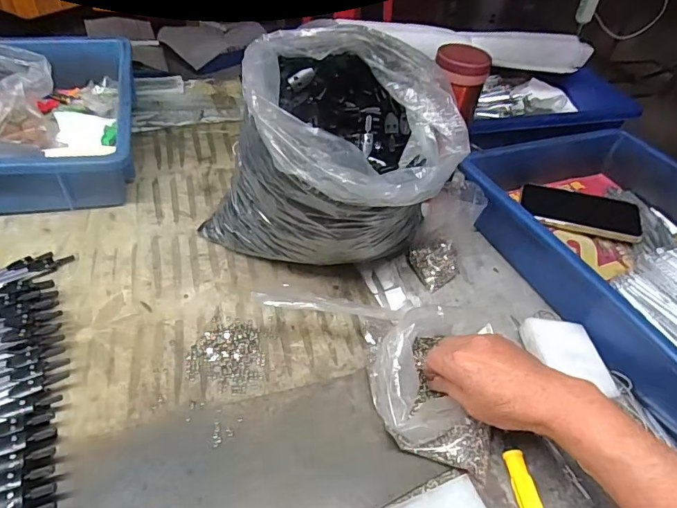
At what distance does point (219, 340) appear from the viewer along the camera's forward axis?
1.386 feet

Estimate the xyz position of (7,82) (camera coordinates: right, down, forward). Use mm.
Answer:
(-377, -196, 528)

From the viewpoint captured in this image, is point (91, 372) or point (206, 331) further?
point (206, 331)

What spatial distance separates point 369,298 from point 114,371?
24.6cm

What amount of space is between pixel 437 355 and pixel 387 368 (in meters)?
0.043

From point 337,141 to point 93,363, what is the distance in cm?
28.1

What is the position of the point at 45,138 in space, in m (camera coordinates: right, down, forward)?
(-0.359, -0.142, 0.569)

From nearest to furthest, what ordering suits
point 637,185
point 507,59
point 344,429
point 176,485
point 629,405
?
point 176,485 < point 344,429 < point 629,405 < point 637,185 < point 507,59

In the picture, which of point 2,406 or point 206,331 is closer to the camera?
point 2,406

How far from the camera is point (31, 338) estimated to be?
38.4 cm

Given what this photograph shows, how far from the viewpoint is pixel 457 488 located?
13.78 inches

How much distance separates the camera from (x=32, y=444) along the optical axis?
1.093ft

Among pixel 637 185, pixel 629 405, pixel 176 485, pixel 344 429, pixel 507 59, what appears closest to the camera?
pixel 176 485

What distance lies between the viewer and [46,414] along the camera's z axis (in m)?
0.354

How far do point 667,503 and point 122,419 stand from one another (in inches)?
14.80

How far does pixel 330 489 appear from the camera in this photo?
0.348 metres

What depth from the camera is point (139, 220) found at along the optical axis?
529mm

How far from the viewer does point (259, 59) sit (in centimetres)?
35.3

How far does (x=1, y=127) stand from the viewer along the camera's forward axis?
0.542 m

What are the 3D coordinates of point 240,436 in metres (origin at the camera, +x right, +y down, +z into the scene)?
(-0.078, 0.145, 0.369)

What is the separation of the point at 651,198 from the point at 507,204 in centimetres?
27.3

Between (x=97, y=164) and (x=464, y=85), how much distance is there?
0.395 m
